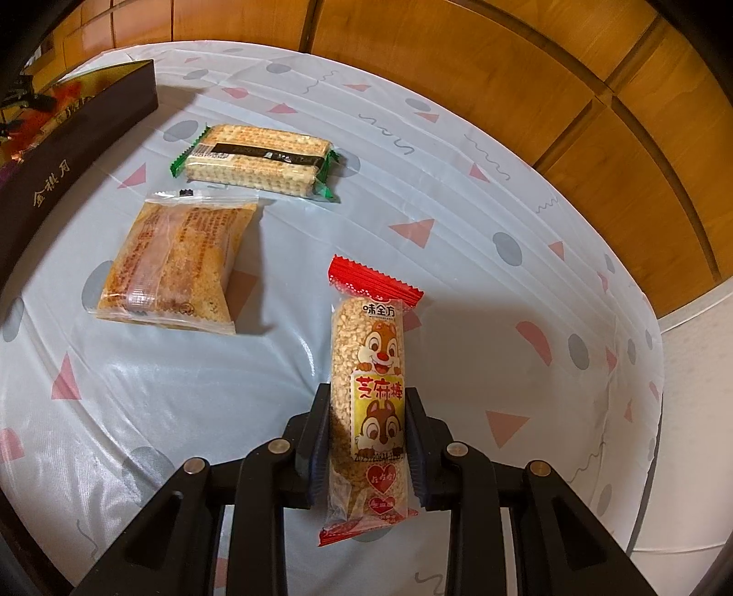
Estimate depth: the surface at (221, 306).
Around 10.5cm

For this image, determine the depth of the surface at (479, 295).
Around 16.8cm

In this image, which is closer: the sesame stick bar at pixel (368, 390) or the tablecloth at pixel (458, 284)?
The sesame stick bar

